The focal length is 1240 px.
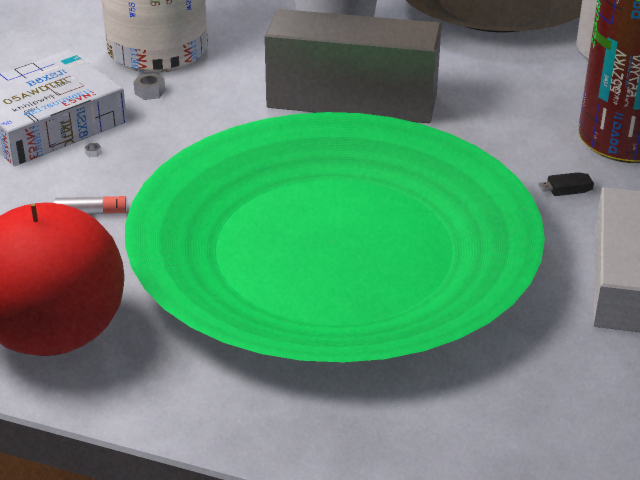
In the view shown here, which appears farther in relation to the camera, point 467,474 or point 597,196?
point 597,196

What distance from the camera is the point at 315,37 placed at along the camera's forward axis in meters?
0.837

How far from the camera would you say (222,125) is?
85.7 centimetres

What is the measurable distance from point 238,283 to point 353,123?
0.163m

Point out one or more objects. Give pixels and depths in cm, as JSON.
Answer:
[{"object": "battery", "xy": [96, 204], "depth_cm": 76.6}, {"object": "plug", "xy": [567, 184], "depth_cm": 78.7}]

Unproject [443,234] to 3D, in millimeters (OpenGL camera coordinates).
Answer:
(75, 3, -750)

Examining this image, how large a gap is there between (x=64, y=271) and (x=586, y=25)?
0.469 metres

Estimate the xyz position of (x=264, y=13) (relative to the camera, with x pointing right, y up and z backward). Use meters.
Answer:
(-0.044, 0.181, -0.992)

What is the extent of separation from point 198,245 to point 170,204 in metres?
0.036

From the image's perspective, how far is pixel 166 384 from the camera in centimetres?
65.2

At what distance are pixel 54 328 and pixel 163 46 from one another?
0.325m

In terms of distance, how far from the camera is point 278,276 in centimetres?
71.8

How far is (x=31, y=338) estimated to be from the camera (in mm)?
632

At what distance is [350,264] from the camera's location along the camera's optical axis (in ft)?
2.385

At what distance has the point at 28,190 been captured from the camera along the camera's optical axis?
79.3 cm

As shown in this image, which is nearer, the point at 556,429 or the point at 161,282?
the point at 556,429

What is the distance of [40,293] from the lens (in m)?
0.621

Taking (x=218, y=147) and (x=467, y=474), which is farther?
(x=218, y=147)
